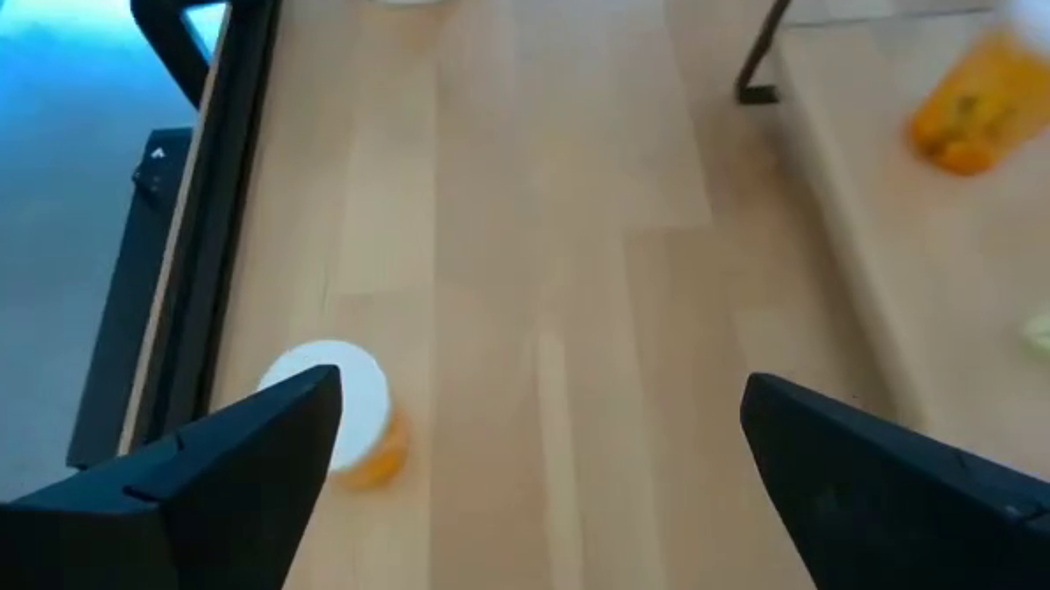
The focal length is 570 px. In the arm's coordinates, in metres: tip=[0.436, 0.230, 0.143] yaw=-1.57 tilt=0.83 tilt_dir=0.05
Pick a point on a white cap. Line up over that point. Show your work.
White cap: at (367, 405)
Where the gripper would land: (534, 499)
Error right in the image ≈ -0.055 m
Error up in the image ≈ 0.021 m
Image right, in the arm's axes = (cos(yaw), sin(yaw)) = (cos(-1.57), sin(-1.57)) = (0.001, -1.000)
Image up, in the arm's axes = (-sin(yaw), cos(yaw)) = (1.000, 0.001)
Move = error right × image right + error up × image up = -0.055 × (0.001, -1.000) + 0.021 × (1.000, 0.001) = (0.021, 0.055) m
New position = tip + move = (0.436, 0.230) + (0.021, 0.055) = (0.457, 0.285) m
Distance to move = √(0.021² + 0.055²) = 0.059 m
Lined up before the move (within 0.02 m)? 0.059 ≥ 0.02, so no
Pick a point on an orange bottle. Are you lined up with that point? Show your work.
Orange bottle: at (982, 115)
Where the gripper would land: (534, 499)
Error right in the image ≈ 0.177 m
Error up in the image ≈ 0.131 m
Image right, in the arm's axes = (cos(yaw), sin(yaw)) = (cos(-1.57), sin(-1.57)) = (0.001, -1.000)
Image up, in the arm's axes = (-sin(yaw), cos(yaw)) = (1.000, 0.001)
Move = error right × image right + error up × image up = 0.177 × (0.001, -1.000) + 0.131 × (1.000, 0.001) = (0.131, -0.177) m
New position = tip + move = (0.436, 0.230) + (0.131, -0.177) = (0.567, 0.053) m
Distance to move = √(0.131² + (-0.177)²) = 0.220 m
Lined up (within 0.02 m)? 0.220 ≥ 0.02, so no
